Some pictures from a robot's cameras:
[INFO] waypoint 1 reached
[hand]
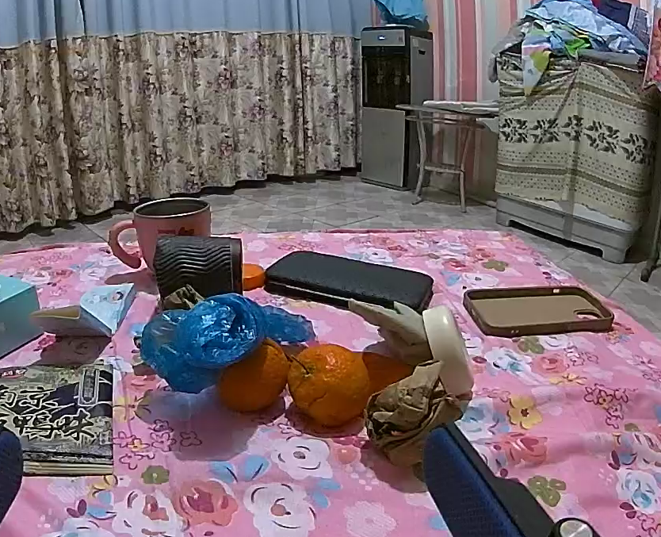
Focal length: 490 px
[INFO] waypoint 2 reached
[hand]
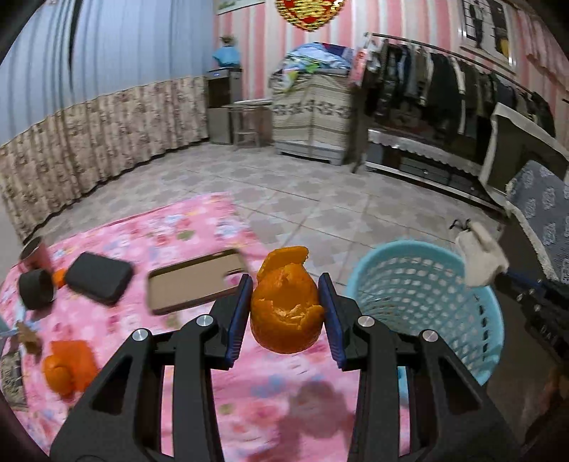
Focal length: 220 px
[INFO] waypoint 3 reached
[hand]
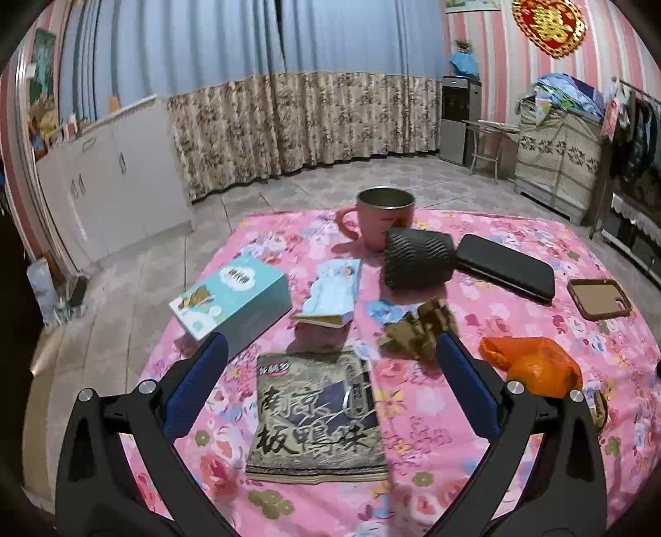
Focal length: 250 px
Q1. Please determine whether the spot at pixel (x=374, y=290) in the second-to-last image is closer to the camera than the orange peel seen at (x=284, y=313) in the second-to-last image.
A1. Nope

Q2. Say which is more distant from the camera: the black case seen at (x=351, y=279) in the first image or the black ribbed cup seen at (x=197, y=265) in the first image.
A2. The black case

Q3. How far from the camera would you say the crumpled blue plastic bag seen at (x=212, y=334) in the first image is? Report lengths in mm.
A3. 255mm

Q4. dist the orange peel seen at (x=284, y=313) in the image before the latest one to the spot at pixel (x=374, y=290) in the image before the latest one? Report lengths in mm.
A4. 280mm

